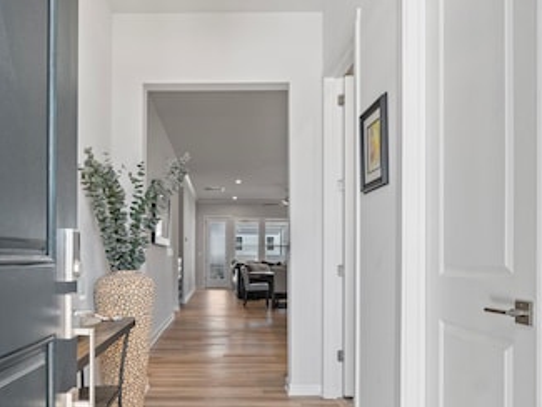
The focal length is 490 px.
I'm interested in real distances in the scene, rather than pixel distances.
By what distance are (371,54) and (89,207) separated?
6.00ft

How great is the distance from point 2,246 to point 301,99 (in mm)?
3295

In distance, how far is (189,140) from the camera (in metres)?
7.84

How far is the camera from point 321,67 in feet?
12.8

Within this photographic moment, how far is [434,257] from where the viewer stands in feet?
6.54

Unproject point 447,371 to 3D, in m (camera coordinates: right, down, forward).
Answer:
(0.65, 0.63, 1.85)

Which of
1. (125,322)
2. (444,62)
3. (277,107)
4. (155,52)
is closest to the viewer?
(444,62)

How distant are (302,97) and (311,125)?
23 centimetres

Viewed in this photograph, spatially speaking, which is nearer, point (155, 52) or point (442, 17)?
point (442, 17)

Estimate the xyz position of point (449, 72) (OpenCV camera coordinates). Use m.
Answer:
(0.64, -0.47, 1.96)

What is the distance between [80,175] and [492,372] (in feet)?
7.43

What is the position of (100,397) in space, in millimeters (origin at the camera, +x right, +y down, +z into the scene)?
(-764, 872, 2043)

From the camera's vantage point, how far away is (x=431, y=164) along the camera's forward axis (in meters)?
2.06

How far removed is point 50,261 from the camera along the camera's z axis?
0.96 meters

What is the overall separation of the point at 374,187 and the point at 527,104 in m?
1.05

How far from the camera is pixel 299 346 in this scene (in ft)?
12.0

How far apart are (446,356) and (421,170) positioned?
2.39 ft

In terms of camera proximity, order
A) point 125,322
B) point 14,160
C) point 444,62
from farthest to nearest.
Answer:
point 125,322 > point 444,62 > point 14,160

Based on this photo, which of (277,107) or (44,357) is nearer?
(44,357)

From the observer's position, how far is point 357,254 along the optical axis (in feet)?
8.91

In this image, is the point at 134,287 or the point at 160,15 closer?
the point at 134,287

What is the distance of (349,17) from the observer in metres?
3.10

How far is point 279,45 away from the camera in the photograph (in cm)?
395
